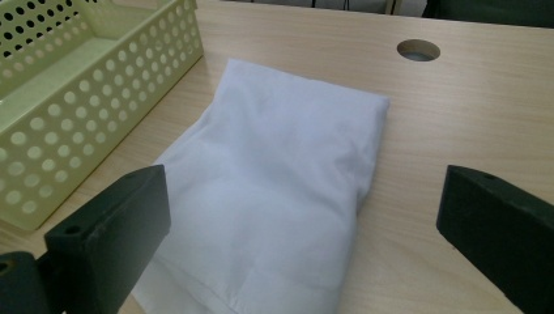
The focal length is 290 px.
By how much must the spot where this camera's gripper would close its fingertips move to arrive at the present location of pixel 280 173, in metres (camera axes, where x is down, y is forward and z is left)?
(0.006, 0.105, 0.006)

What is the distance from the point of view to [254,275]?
0.517 ft

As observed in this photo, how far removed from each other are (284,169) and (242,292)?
0.096 m

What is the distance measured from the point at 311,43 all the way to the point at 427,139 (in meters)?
0.200

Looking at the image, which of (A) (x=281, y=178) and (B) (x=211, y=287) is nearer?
(B) (x=211, y=287)

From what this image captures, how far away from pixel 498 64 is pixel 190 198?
0.363 metres

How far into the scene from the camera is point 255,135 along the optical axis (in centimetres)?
24.1

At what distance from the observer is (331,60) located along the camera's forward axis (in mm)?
348

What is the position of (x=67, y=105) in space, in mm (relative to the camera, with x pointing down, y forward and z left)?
(-40, 219, 163)

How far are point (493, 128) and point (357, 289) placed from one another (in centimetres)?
20.2

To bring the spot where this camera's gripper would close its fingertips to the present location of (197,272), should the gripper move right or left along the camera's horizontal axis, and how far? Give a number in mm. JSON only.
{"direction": "left", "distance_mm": 52}

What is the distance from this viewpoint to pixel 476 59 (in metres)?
0.330

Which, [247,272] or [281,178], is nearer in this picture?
[247,272]

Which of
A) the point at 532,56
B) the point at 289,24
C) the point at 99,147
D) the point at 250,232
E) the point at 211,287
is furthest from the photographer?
the point at 289,24

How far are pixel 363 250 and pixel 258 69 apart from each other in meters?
0.190

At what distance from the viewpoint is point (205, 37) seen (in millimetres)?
406

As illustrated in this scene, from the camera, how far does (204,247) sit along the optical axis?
0.170 m

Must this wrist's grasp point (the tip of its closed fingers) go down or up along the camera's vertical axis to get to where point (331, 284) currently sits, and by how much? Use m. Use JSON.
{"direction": "down", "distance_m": 0.065}

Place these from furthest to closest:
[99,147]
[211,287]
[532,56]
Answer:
[532,56] → [99,147] → [211,287]

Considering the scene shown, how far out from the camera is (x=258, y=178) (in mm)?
220

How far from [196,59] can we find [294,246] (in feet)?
0.929

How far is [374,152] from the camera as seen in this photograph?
9.22 inches

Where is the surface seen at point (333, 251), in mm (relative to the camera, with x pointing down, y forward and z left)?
(57, 169, -34)

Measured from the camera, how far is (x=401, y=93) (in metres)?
0.301

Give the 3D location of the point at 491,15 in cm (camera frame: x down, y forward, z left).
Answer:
(-40.9, 81.5, -62.3)

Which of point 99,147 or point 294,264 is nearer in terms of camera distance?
point 294,264

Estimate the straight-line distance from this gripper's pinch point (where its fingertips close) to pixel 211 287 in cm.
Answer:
8.4
